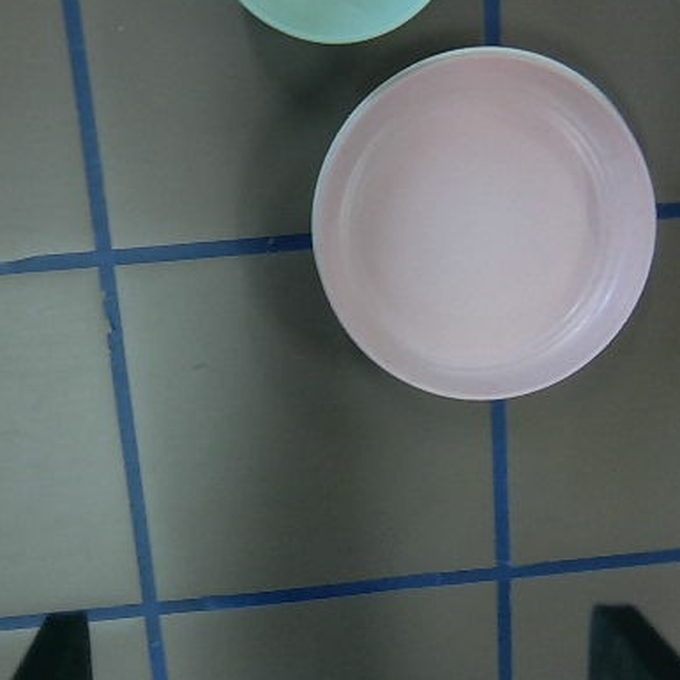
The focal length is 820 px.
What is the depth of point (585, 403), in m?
0.544
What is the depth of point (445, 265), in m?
0.511
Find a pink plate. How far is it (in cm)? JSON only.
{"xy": [484, 202], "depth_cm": 50.4}
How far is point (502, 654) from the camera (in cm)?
58.4
